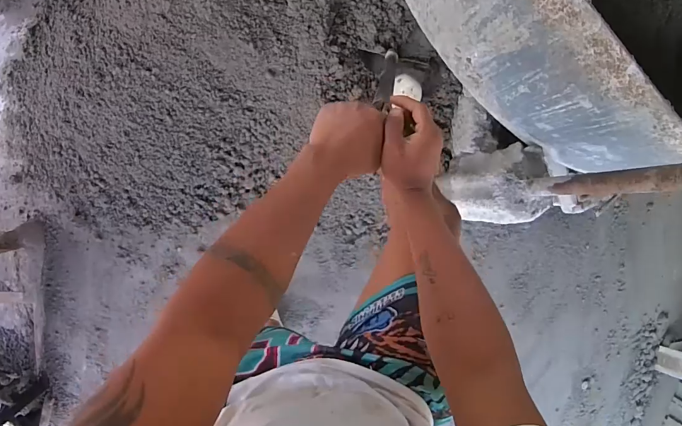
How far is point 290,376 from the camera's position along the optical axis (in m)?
0.51

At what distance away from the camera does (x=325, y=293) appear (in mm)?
1511

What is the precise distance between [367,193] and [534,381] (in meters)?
1.28

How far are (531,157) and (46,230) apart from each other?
1.84 meters

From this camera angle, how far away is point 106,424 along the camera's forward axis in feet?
0.65

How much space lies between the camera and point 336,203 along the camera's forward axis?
1.43 meters

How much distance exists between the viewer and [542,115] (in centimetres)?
81.8

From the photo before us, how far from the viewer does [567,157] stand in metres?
0.93

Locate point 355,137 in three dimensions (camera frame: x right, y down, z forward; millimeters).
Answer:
(19, -92, 474)

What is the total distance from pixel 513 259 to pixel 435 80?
926 millimetres

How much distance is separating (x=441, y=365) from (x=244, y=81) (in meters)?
1.09

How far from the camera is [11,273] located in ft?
4.38

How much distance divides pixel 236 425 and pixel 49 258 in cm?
149.0

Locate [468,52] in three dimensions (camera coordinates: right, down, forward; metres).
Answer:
(0.316, -0.376, 0.846)

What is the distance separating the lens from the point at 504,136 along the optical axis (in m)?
1.07

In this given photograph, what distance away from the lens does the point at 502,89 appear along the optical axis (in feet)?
2.78

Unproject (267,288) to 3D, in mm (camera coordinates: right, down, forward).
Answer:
(-68, 70, 355)

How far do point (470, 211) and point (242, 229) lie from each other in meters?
0.95
